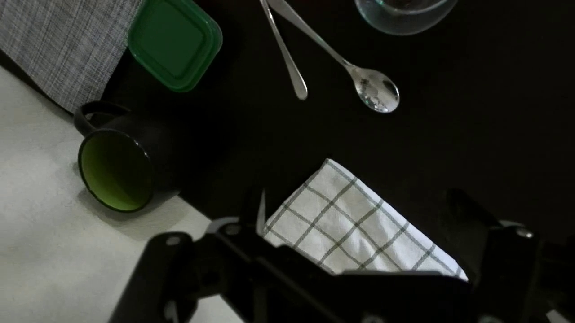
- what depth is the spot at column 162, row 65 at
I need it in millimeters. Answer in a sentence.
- The spot at column 162, row 65 sits 358 millimeters from the camera.
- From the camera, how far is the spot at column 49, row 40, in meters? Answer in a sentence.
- Measured from the camera, the spot at column 49, row 40 is 0.418 meters away.
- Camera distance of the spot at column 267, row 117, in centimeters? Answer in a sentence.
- The range from the camera to the spot at column 267, row 117 is 38.6 centimeters.
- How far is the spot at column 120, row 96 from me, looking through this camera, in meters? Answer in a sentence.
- The z-distance from the camera to the spot at column 120, row 96 is 0.425 meters.
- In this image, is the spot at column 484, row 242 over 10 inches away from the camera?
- nope
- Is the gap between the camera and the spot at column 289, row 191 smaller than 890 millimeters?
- yep
